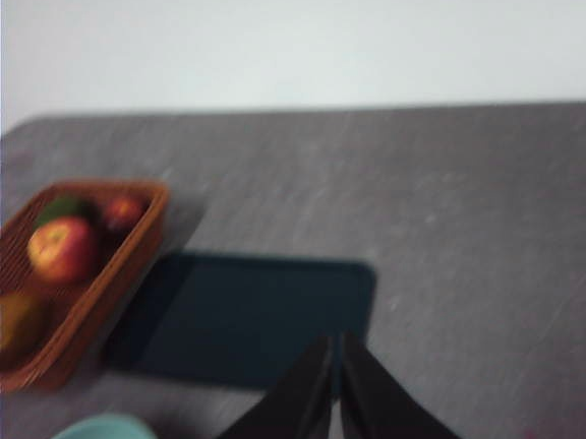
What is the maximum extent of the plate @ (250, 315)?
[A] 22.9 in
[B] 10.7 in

B

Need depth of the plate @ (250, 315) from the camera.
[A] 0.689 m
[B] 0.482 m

B

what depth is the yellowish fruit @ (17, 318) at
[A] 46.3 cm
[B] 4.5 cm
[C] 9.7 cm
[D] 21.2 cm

A

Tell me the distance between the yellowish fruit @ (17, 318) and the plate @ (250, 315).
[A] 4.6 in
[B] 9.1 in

B

